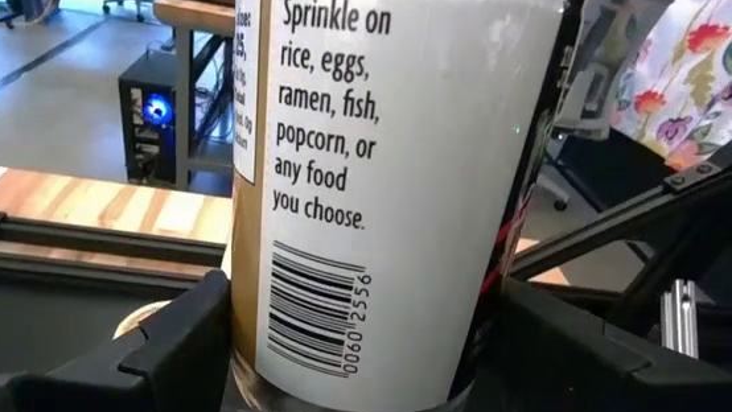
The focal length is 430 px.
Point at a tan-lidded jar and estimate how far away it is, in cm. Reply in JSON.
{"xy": [398, 69], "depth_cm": 6.2}
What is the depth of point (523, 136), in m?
0.07
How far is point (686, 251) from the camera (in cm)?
39.7
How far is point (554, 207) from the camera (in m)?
2.50
